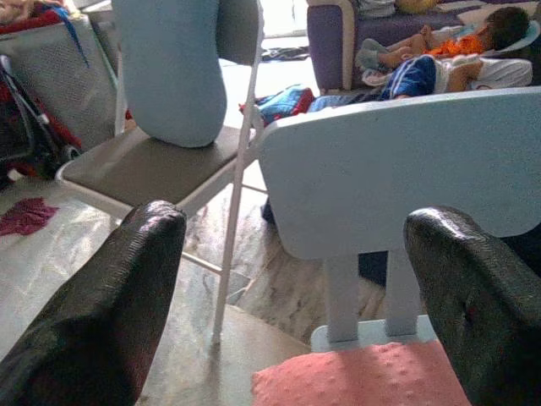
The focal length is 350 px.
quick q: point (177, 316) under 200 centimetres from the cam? yes
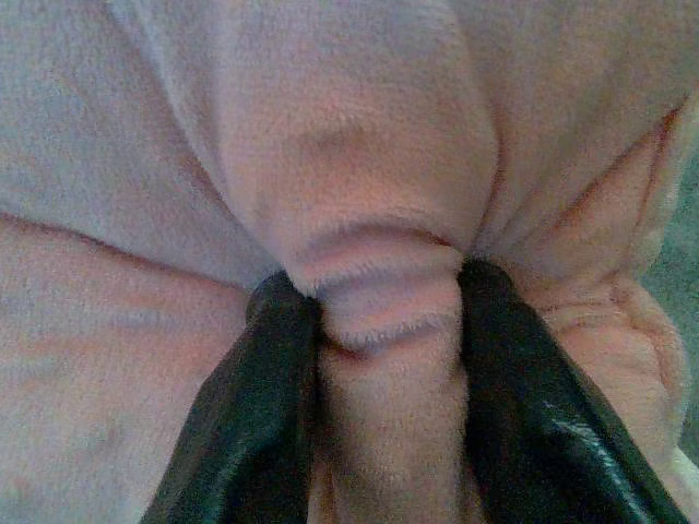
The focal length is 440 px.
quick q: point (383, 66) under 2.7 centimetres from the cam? no
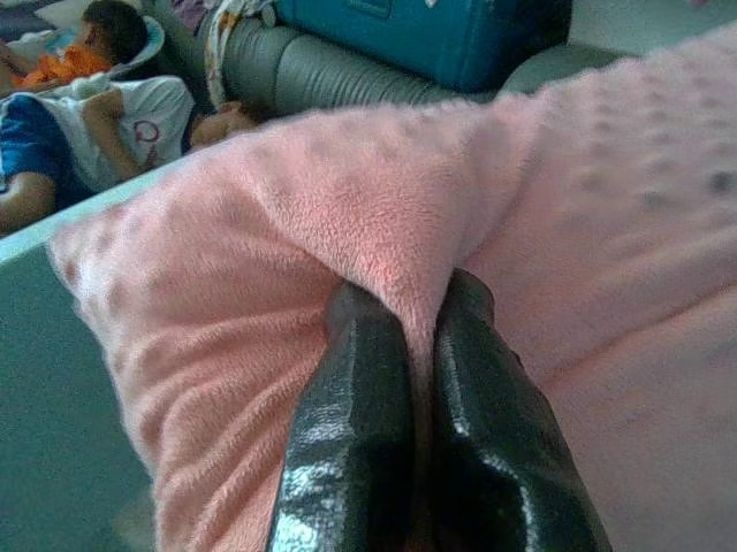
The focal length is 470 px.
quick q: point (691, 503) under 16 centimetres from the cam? yes
